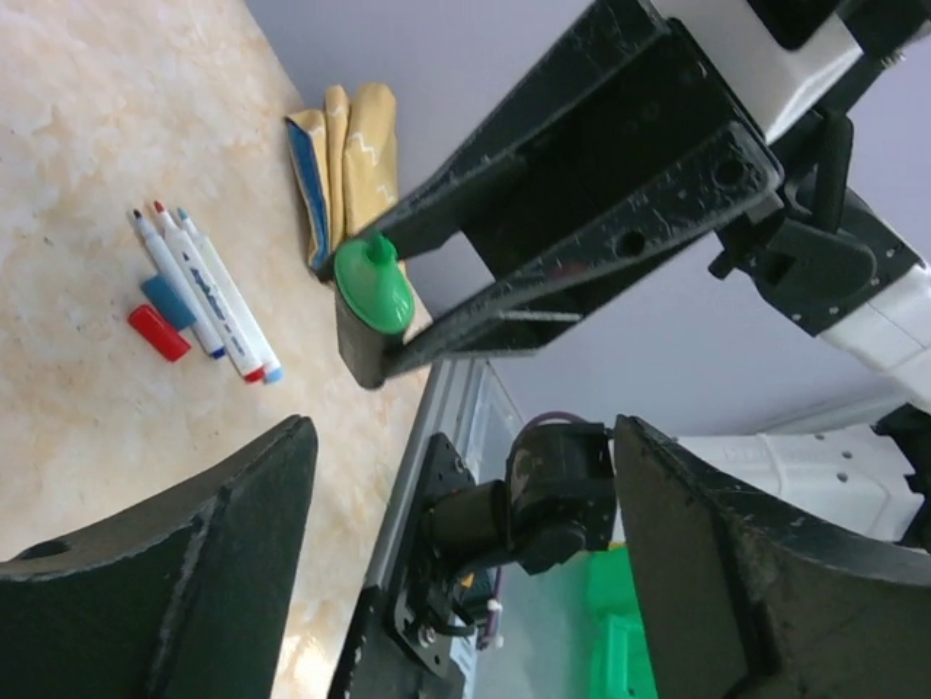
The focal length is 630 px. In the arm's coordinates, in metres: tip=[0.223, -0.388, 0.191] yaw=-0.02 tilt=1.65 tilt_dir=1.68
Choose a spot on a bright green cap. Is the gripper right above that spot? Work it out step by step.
Bright green cap: pixel (373, 284)
Where the gripper would land: (9, 616)
Error right in the image ≈ -0.032 m (measured parallel to the ground, though from here the point appears right of the landing spot)
Error up in the image ≈ 0.026 m
Image right, in the arm's axes = (cos(yaw), sin(yaw)) = (cos(-0.02), sin(-0.02)) = (1.000, -0.020)
Image up, in the arm's axes = (-sin(yaw), cos(yaw)) = (0.020, 1.000)
Move = error right × image right + error up × image up = -0.032 × (1.000, -0.020) + 0.026 × (0.020, 1.000) = (-0.031, 0.027) m
Target = tip + move = (0.223, -0.388) + (-0.031, 0.027) = (0.192, -0.361) m
Length of the move = √((-0.031)² + 0.027²) = 0.041 m
Lined up (within 0.02 m)? 0.041 ≥ 0.02, so no
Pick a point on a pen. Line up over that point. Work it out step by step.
Pen: pixel (168, 265)
Where the gripper would land: (9, 616)
Error right in the image ≈ -0.022 m (measured parallel to the ground, though from here the point appears right of the landing spot)
Error up in the image ≈ 0.178 m
Image right, in the arm's axes = (cos(yaw), sin(yaw)) = (cos(-0.02), sin(-0.02)) = (1.000, -0.020)
Image up, in the arm's axes = (-sin(yaw), cos(yaw)) = (0.020, 1.000)
Move = error right × image right + error up × image up = -0.022 × (1.000, -0.020) + 0.178 × (0.020, 1.000) = (-0.018, 0.178) m
Target = tip + move = (0.223, -0.388) + (-0.018, 0.178) = (0.205, -0.210) m
Length of the move = √((-0.018)² + 0.178²) = 0.179 m
Lined up to begin with (within 0.02 m)? 0.179 ≥ 0.02, so no
